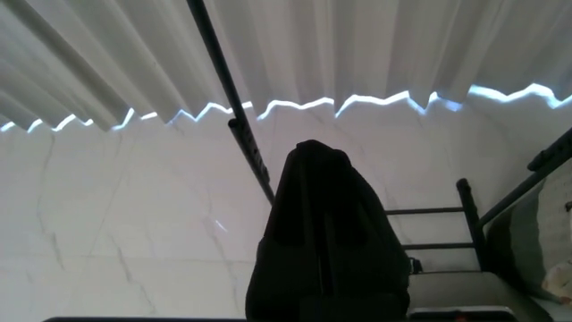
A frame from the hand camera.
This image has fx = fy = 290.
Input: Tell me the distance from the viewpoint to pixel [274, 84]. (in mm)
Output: 1441 mm.
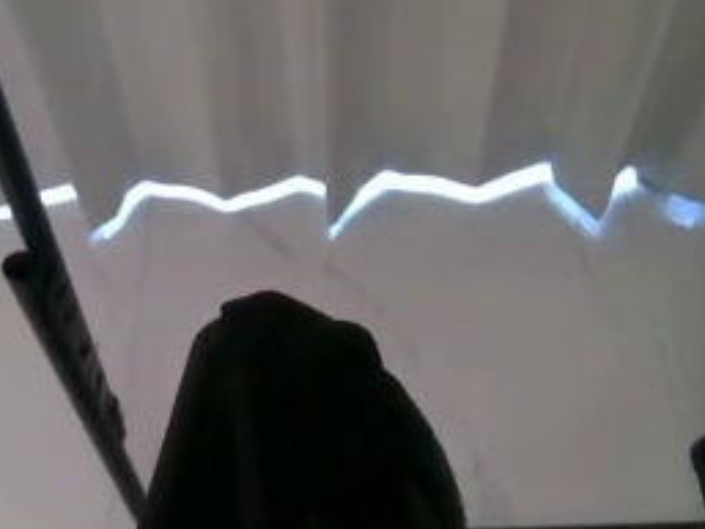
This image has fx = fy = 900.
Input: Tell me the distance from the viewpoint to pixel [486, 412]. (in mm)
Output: 1341 mm.
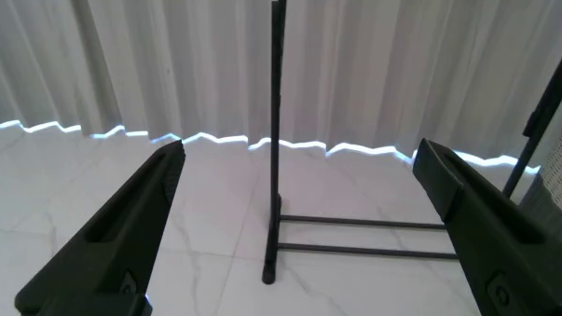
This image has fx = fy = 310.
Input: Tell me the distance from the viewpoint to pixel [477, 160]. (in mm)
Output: 1567 mm.
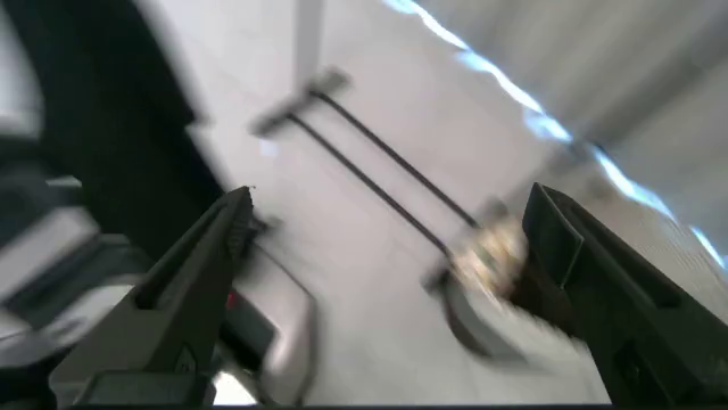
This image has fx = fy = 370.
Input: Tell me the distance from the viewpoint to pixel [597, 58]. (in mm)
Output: 1150 mm.
